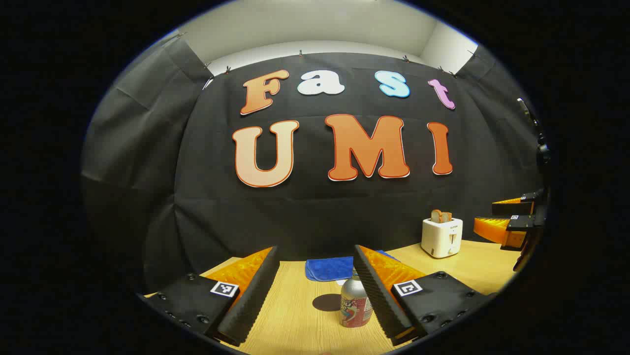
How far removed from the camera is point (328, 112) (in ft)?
1.74

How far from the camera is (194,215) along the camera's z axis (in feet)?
1.63

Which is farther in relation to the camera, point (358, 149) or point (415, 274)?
point (358, 149)

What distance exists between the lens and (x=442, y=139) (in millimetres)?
529

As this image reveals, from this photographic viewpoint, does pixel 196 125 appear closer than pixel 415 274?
No

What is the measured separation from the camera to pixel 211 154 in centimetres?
52.2

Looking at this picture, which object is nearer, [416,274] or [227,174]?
[416,274]

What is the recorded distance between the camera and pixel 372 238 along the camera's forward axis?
514mm

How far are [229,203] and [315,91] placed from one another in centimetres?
59.3

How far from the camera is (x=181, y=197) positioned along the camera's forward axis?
498mm

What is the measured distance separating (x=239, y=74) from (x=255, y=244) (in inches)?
35.39

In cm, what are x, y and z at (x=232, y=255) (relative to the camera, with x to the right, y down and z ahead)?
(-33.1, 34.1, 50.5)

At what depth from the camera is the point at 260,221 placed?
1.663ft

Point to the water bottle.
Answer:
[355, 305]

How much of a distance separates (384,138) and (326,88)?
331mm

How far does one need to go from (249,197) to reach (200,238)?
33.1cm

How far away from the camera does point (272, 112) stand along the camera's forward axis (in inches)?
21.09

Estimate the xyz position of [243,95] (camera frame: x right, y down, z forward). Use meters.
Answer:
(-0.314, -0.427, 0.556)
